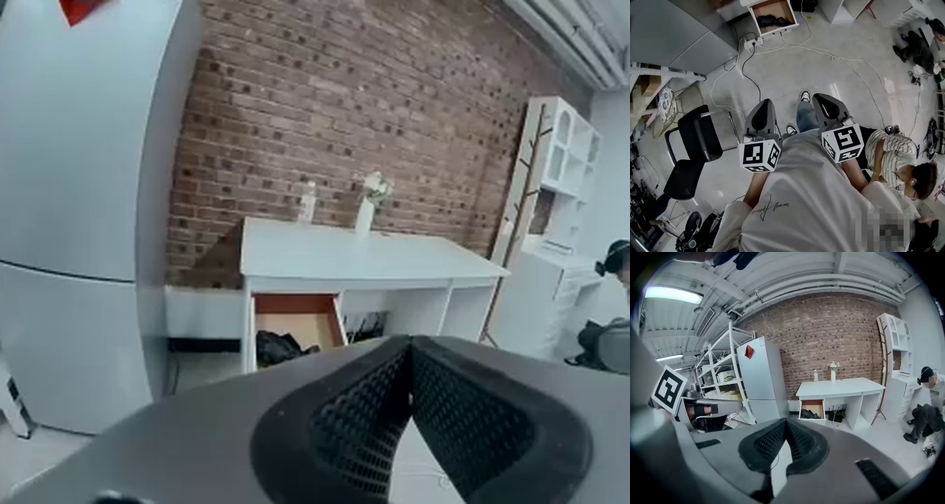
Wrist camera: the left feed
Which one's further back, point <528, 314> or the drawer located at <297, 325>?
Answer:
point <528, 314>
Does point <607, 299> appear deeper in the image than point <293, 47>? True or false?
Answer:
true
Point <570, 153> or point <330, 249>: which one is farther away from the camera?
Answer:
point <570, 153>
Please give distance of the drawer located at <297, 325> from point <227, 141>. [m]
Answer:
approximately 0.83 metres
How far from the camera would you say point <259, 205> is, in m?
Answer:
approximately 1.36 metres
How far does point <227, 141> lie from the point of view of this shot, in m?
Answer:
approximately 1.21 metres
